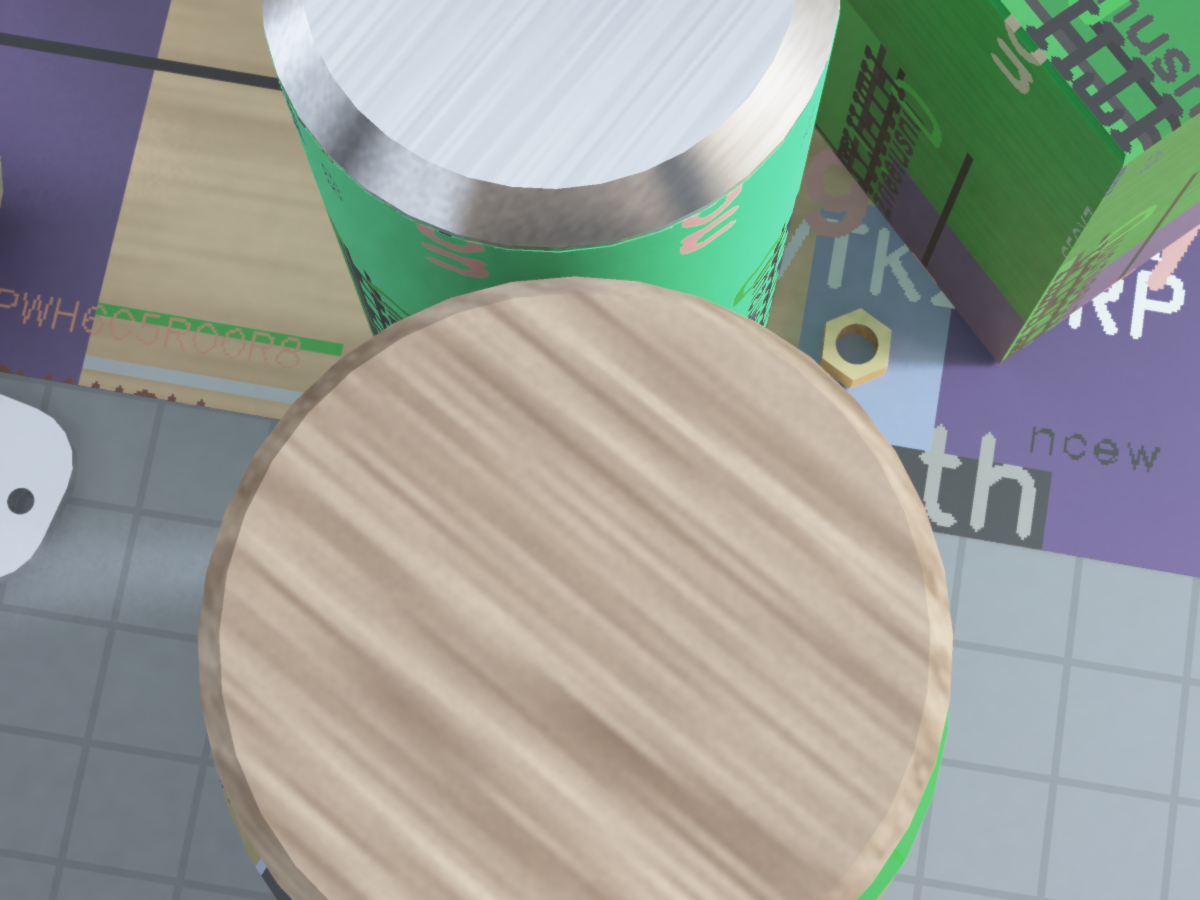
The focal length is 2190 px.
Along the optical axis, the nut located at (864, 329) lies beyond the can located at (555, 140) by 5.2in.
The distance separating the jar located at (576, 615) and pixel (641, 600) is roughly 0.2in.
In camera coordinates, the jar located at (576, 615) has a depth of 6.5in.
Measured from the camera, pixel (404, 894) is 6.4in away.
